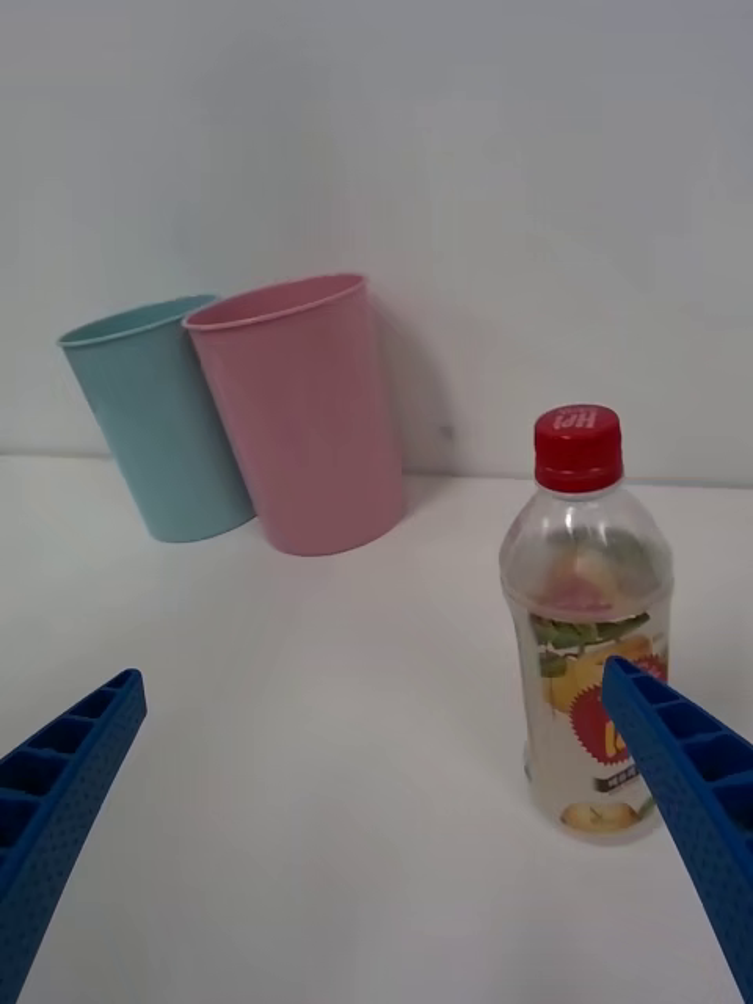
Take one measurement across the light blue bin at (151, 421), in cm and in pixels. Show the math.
True size ≈ 26.4 cm
Opposite edges: (134, 309), (183, 541)
Apparent size = √((183 − 134)² + (541 − 309)²) = 237 px
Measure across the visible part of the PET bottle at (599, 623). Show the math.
True size ≈ 5.9 cm
Opposite edges: (513, 623), (669, 623)
Apparent size = 669 − 513 = 156 px
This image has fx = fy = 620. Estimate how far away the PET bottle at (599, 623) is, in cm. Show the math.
Depth = focal length × true size ÷ apparent size = 620 × 5.9 ÷ 156 = 23.4 cm
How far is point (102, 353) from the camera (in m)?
0.55
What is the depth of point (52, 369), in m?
0.89
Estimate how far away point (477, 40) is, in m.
0.45
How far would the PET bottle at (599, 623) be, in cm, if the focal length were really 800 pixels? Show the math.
Depth = focal length × true size ÷ apparent size = 800 × 5.9 ÷ 156 = 30.3 cm
